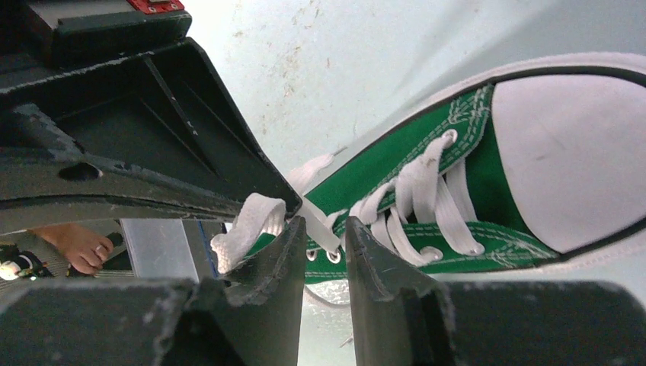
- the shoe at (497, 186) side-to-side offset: right 0.068 m
